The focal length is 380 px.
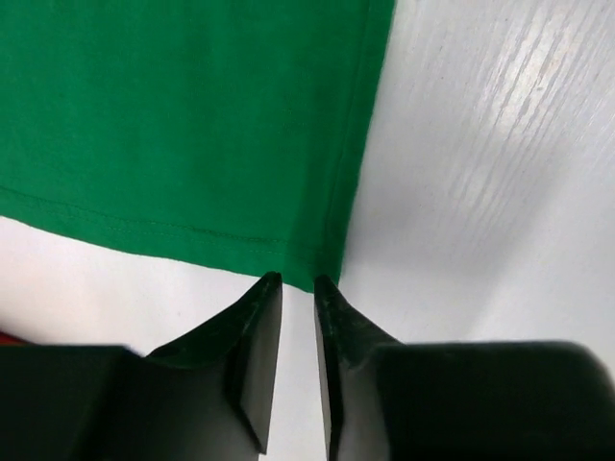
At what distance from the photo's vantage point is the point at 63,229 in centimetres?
18.5

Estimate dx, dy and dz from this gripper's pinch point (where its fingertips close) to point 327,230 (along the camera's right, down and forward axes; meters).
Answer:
(0.013, -0.018, 0.000)

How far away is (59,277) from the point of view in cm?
21.6

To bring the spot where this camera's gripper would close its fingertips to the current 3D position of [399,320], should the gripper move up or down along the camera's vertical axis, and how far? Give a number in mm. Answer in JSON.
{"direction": "down", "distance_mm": 22}

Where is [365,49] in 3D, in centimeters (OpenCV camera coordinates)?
(1.7, -5.6, 11.2)

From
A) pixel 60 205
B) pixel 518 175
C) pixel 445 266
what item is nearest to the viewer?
pixel 518 175

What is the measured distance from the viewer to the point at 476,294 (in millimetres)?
153

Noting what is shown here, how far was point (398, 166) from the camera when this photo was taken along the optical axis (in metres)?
0.130

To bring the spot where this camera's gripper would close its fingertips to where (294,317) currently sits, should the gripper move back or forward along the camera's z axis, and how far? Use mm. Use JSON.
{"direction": "forward", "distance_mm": 38}

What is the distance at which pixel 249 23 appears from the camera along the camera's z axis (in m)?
0.115

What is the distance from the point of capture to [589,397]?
0.031 metres

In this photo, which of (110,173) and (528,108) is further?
(110,173)

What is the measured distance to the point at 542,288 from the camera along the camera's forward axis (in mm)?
144

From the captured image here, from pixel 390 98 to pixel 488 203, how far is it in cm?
5.0

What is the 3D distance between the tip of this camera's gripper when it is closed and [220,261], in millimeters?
44

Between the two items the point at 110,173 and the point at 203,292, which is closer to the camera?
the point at 110,173

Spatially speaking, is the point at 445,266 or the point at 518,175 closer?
the point at 518,175

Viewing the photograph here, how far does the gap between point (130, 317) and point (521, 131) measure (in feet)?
0.716

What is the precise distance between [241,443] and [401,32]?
0.118 meters

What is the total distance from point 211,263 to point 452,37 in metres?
0.131

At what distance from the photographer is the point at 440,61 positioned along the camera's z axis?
4.29 inches

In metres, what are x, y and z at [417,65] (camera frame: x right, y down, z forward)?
(0.032, -0.051, 0.111)

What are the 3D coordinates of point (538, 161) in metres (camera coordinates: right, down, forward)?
(0.072, -0.024, 0.118)

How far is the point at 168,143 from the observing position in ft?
0.474

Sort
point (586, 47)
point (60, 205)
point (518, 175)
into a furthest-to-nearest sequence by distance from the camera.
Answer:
point (60, 205) → point (518, 175) → point (586, 47)

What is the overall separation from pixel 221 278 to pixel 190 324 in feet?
0.155

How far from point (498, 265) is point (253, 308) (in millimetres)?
96
